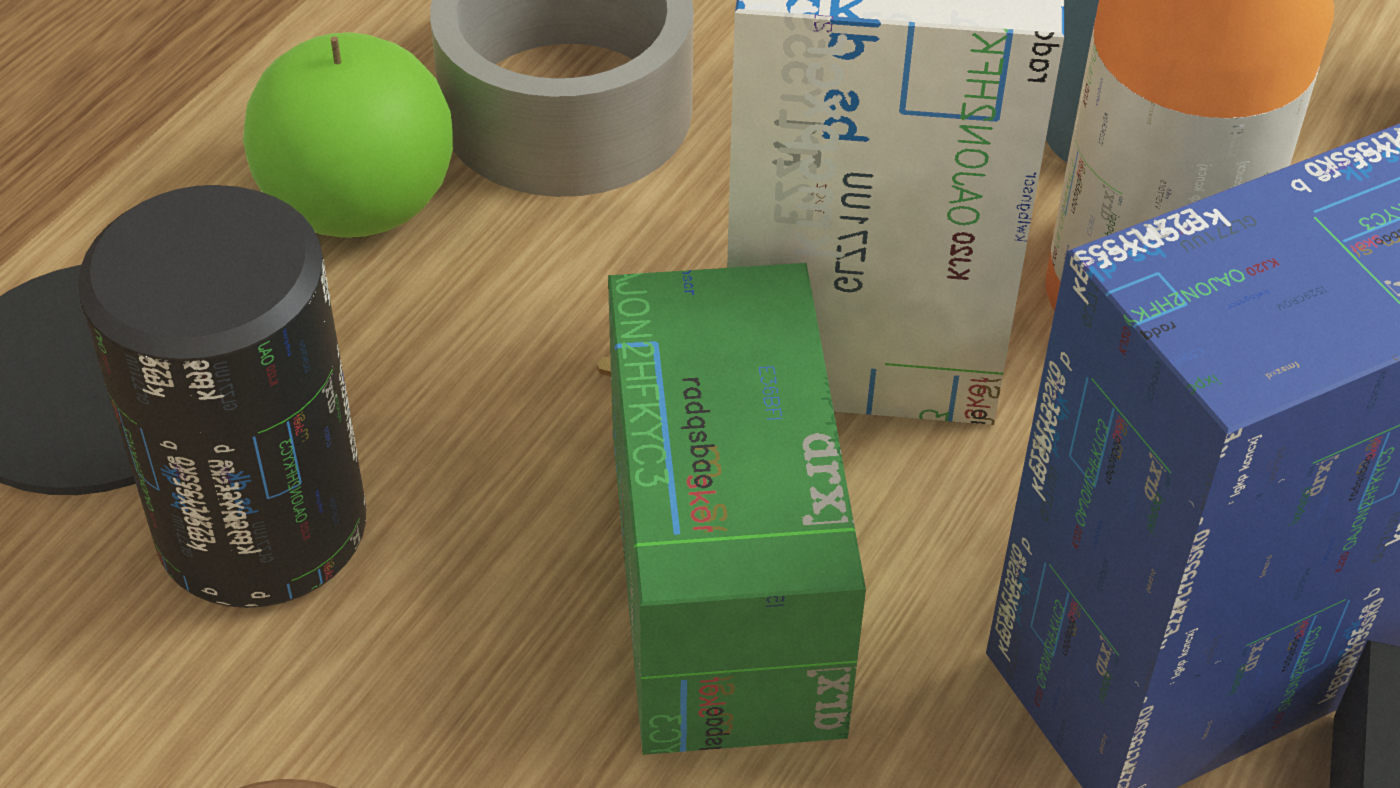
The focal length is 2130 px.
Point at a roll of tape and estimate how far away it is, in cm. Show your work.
Position in the image: (565, 114)
Endpoints: (445, 98), (691, 98)
Size in pixels = 691 - 445 = 246 px
Physical size ≈ 8.9 cm
Depth = focal length × physical size / size in pixels = 2130 × 8.9 / 246 = 77.1 cm
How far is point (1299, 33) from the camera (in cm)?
62.7
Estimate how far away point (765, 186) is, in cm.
63.3
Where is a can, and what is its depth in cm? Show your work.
Position in the image: (228, 391)
Endpoints: (119, 429), (340, 362)
Size in pixels = √((340 - 119)² + (429 - 362)²) = 231 px
Physical size ≈ 6.4 cm
Depth = focal length × physical size / size in pixels = 2130 × 6.4 / 231 = 59.0 cm
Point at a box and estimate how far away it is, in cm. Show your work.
Position in the image: (732, 510)
Endpoints: (716, 268), (760, 745)
Size in pixels = √((760 - 716)² + (745 - 268)²) = 479 px
Physical size ≈ 14.2 cm
Depth = focal length × physical size / size in pixels = 2130 × 14.2 / 479 = 63.1 cm
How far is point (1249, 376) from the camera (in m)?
0.487
